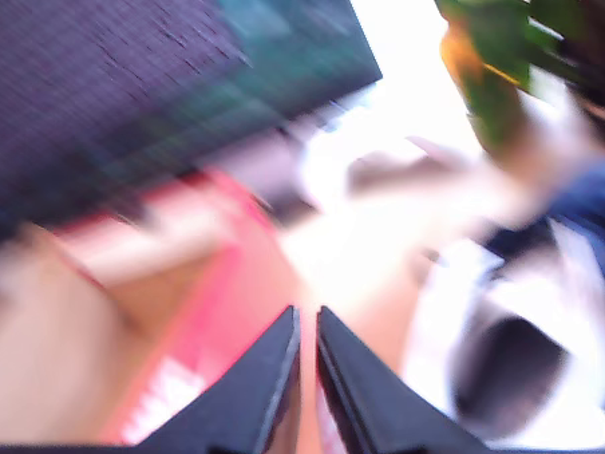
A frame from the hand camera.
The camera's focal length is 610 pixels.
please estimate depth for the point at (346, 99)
The camera is 18 inches from the point at (346, 99).
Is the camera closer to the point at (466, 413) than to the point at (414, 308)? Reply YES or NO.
YES.
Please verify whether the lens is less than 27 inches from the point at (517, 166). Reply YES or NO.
YES.
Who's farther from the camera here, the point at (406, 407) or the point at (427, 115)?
The point at (427, 115), it's more distant.
